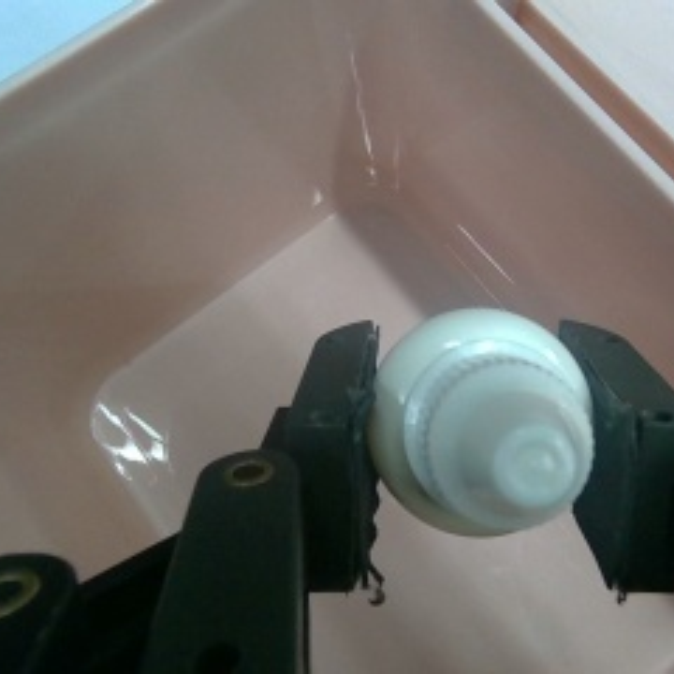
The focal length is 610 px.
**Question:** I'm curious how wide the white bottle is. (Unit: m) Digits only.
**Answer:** 0.029

